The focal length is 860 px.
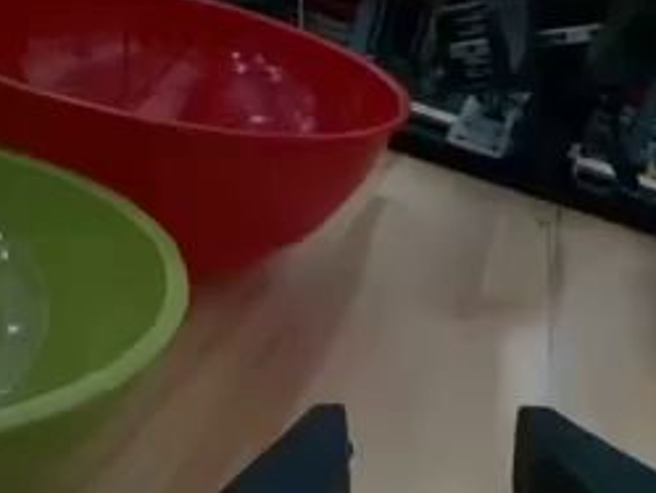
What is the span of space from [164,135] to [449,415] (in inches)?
7.10

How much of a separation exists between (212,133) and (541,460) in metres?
0.29

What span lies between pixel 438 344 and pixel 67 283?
0.21m

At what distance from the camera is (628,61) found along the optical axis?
509 millimetres

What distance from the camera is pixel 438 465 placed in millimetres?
362

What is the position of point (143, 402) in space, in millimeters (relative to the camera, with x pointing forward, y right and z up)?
(356, -76, -65)

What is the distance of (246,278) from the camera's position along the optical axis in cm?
47.6

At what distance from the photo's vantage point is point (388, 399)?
39.8 centimetres

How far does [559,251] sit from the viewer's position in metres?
0.62

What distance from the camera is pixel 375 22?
3.05 metres

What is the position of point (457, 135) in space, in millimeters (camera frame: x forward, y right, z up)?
(749, 113, 96)

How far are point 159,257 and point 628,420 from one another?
0.27 m

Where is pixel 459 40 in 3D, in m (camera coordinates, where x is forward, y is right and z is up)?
(0.580, 0.089, 0.137)

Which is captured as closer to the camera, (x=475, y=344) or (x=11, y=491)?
(x=11, y=491)

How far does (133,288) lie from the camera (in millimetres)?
304

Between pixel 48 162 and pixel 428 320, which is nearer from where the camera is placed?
pixel 48 162

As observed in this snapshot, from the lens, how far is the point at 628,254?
65.8 centimetres

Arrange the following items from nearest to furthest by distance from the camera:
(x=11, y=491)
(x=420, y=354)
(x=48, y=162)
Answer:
1. (x=11, y=491)
2. (x=48, y=162)
3. (x=420, y=354)

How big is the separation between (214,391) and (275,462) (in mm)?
295

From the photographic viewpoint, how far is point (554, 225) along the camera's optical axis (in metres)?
0.68

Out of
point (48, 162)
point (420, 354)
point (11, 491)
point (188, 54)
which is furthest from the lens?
point (188, 54)

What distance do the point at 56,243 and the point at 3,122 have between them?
58 millimetres

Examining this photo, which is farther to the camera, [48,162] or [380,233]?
[380,233]
